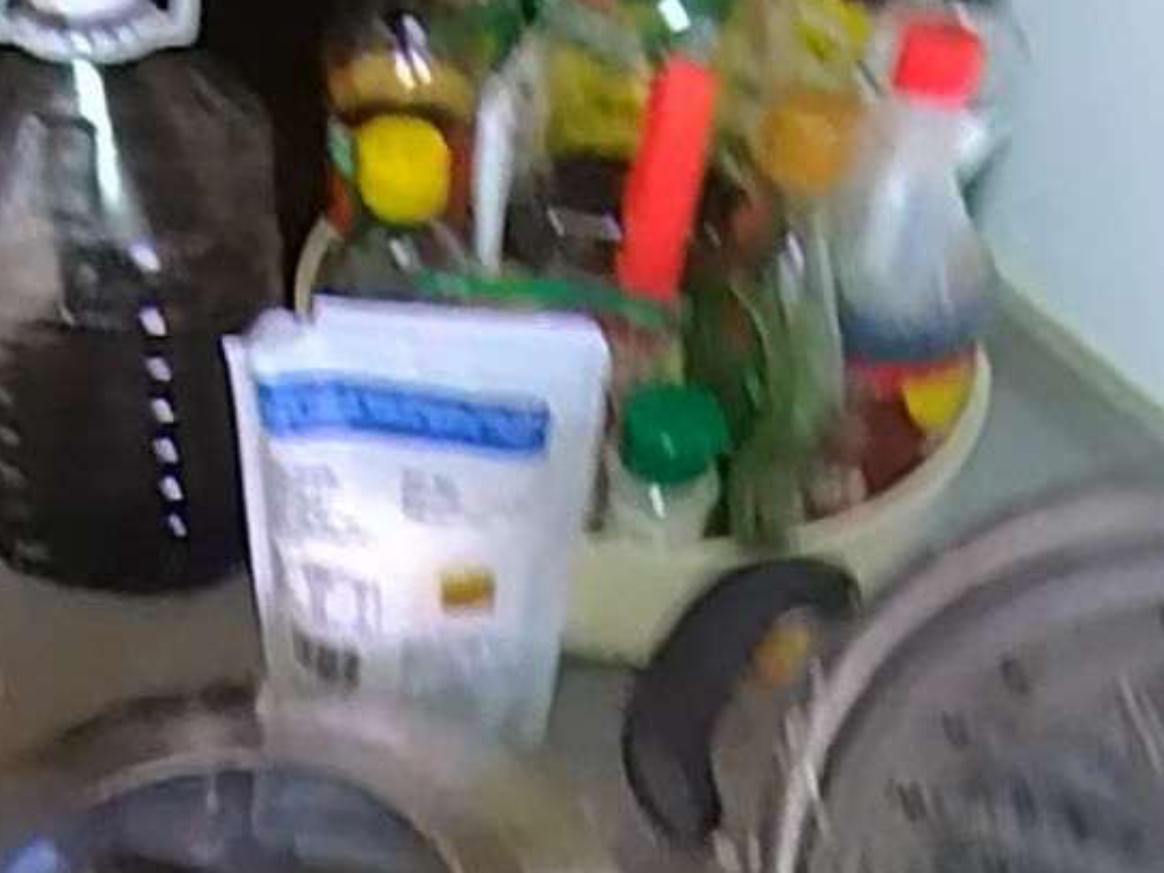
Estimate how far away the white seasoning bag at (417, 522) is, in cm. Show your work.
Edges: (507, 310), (507, 746)
Physical span ≈ 14.6 cm
Span in the image = 746 - 310 = 436 px
Focal length ≈ 1710 px
Distance = focal length · physical span / span in the image = 1710 · 14.6 / 436 = 57.3 cm
